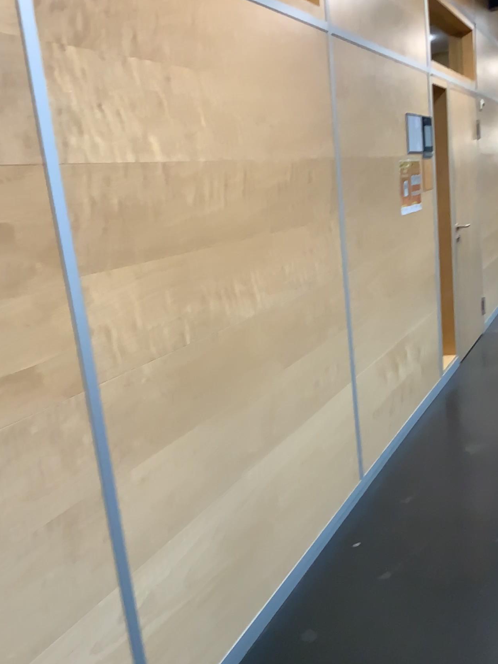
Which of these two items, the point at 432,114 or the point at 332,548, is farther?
the point at 432,114

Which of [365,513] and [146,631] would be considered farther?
[365,513]

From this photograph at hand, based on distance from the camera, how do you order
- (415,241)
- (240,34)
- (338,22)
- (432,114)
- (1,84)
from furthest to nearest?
(432,114) → (415,241) → (338,22) → (240,34) → (1,84)

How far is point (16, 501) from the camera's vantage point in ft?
4.11

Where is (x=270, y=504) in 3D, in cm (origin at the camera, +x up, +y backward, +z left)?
(-61, -223, -8)

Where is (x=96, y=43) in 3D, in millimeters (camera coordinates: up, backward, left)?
(658, -1432, 348)

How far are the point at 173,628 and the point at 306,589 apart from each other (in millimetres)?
737

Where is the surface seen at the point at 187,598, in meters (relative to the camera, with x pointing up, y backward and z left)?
(-0.76, -1.79, 0.17)

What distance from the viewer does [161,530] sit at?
167 centimetres

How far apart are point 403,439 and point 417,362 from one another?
2.13ft

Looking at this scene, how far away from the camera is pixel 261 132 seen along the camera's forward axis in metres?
2.14

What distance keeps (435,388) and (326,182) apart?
7.47 ft

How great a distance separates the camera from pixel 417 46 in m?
3.83

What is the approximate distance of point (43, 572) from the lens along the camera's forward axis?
51.7 inches

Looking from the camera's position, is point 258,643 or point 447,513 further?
point 447,513

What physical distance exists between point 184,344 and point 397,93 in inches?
96.3

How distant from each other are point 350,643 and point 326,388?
0.99 metres

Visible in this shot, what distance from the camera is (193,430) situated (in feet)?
5.93

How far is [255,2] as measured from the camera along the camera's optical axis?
2.07 m

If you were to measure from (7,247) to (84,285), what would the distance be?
0.21 metres

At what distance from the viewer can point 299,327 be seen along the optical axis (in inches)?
95.2

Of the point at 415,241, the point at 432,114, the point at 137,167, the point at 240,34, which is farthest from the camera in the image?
the point at 432,114

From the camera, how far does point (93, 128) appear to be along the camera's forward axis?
143 centimetres
